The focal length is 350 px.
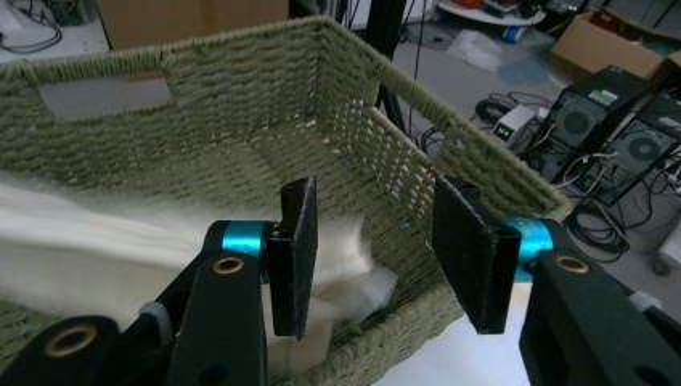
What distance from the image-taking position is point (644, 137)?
3.822ft

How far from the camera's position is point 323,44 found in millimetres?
328

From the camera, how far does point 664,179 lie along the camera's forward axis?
150.0cm

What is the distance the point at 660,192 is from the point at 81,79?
195.2cm

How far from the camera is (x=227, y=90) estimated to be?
1.016ft

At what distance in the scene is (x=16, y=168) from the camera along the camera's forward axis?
0.256m

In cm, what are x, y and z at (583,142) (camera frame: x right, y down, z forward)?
(85.9, -17.7, 122.2)

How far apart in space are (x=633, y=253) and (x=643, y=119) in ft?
1.504

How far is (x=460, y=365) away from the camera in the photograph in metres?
0.242

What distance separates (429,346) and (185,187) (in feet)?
0.783

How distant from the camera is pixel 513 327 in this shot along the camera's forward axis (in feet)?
0.876

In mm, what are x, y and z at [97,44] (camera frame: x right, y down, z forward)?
(-1095, -668, 1560)

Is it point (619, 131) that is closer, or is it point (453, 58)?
point (619, 131)

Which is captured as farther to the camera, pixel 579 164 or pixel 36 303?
pixel 579 164

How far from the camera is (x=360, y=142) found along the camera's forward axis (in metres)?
0.337

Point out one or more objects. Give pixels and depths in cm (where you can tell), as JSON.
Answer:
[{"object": "basket", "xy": [199, 97], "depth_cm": 29.8}, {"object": "blurred cloth", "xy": [79, 242]}]

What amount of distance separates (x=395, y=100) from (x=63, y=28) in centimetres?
159.1

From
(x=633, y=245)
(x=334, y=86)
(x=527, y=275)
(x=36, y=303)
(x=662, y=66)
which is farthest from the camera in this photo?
(x=662, y=66)
